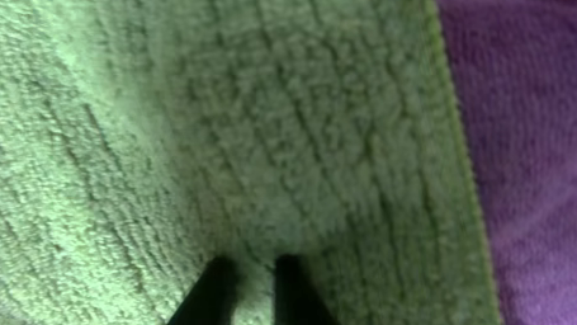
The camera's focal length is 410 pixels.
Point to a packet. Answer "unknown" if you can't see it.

unknown

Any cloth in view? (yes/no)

yes

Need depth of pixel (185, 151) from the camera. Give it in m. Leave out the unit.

0.081

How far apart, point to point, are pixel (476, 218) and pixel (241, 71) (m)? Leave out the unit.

0.056

